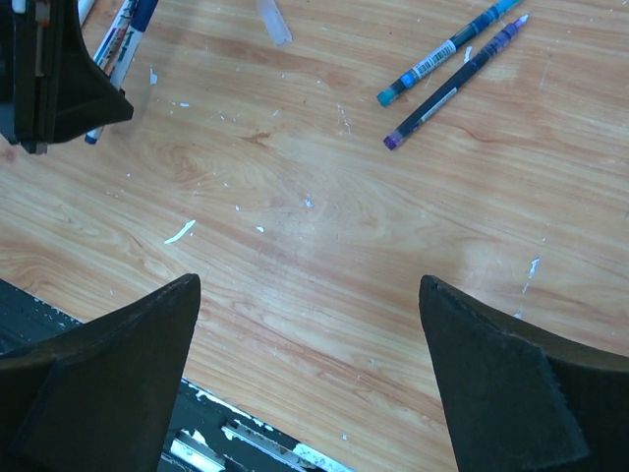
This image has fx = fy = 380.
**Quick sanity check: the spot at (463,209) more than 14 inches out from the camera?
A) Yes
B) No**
B

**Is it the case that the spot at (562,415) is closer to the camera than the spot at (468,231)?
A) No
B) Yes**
B

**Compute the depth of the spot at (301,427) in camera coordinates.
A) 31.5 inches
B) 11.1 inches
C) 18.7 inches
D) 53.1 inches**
B

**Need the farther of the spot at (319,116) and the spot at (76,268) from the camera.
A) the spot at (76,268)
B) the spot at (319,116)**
A

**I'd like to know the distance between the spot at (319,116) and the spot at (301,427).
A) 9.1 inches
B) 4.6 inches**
A

